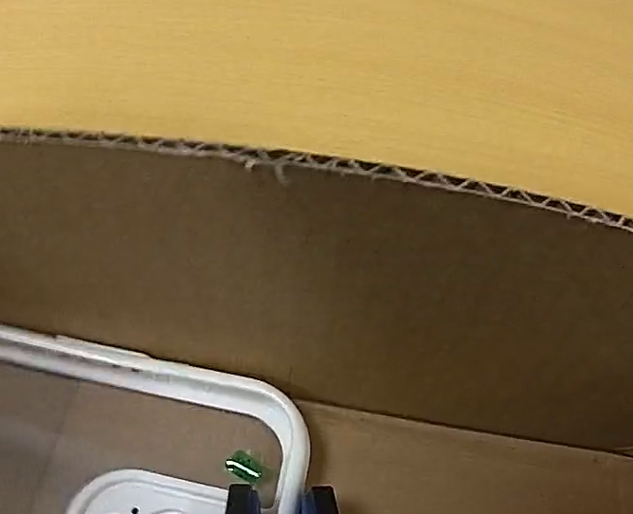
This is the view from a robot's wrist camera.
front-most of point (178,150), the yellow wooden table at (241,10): point (178,150)
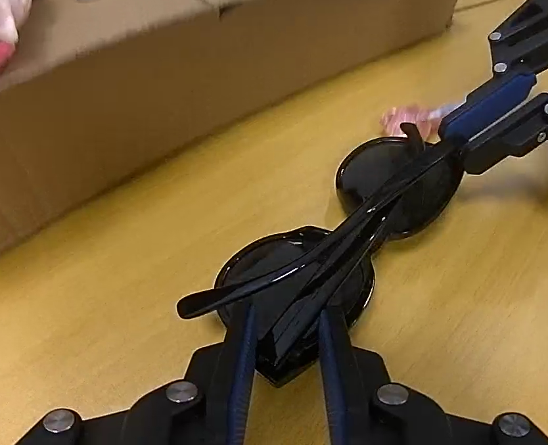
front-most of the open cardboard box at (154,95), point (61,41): the open cardboard box at (154,95)
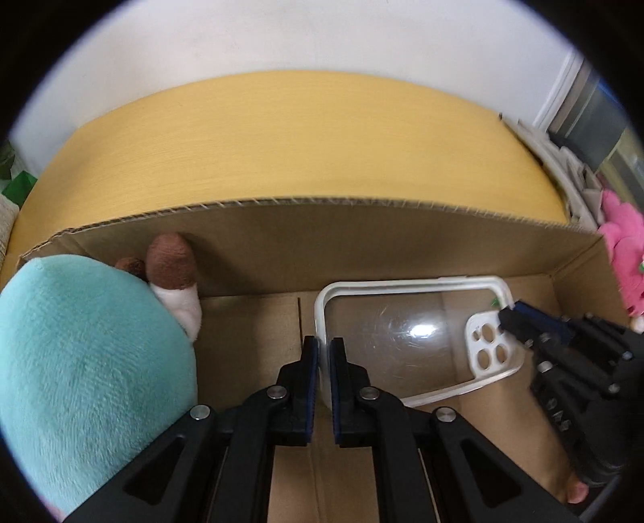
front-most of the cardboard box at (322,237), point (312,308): the cardboard box at (322,237)
